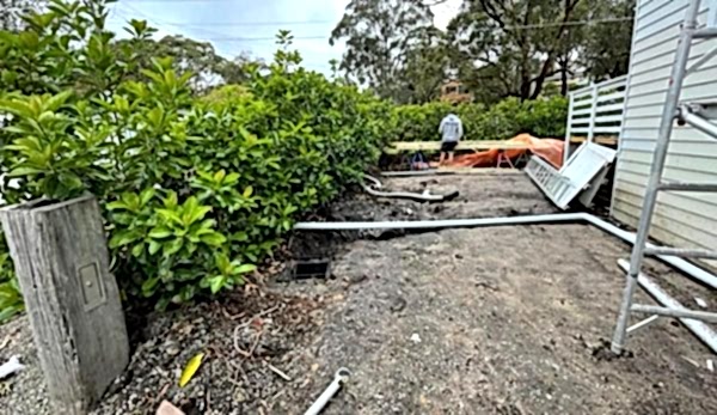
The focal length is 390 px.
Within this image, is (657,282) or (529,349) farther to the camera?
(657,282)

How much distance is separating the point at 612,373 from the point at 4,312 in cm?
250

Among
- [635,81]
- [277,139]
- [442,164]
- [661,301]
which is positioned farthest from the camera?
[442,164]

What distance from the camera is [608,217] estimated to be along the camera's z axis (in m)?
3.96

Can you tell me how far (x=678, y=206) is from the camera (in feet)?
9.69

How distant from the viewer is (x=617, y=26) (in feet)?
44.9

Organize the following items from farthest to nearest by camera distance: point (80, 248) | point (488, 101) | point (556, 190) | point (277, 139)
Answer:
point (488, 101), point (556, 190), point (277, 139), point (80, 248)

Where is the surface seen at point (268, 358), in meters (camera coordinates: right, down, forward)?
(-0.40, 0.67, 1.73)

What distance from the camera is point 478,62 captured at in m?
16.9

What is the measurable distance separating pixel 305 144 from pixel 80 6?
1.63 m

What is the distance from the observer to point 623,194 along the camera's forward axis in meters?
3.78

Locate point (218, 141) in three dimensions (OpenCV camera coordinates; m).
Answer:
(-0.82, -0.38, 2.27)

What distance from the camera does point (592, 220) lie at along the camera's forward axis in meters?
3.61

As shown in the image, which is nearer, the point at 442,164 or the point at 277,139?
the point at 277,139

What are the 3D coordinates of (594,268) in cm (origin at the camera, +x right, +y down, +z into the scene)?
(160, 41, 264)

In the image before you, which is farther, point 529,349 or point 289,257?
point 289,257

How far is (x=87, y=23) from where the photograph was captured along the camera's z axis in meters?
1.76

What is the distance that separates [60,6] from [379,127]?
478cm

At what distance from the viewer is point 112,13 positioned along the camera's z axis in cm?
189

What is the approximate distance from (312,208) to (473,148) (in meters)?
6.46

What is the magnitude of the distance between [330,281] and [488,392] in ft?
3.95

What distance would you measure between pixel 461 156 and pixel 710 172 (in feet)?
22.7

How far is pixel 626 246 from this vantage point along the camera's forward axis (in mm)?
3018
